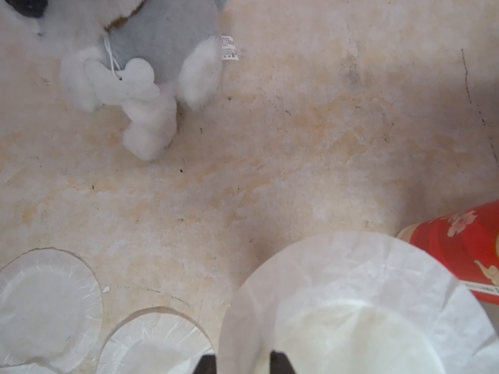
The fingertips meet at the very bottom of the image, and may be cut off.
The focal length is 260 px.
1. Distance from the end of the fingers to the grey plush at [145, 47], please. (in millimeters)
206
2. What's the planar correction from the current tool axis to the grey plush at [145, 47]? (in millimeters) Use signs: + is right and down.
[-70, -105]
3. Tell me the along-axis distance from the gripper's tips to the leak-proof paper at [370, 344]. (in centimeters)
1.2
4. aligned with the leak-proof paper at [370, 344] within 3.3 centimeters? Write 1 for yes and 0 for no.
0
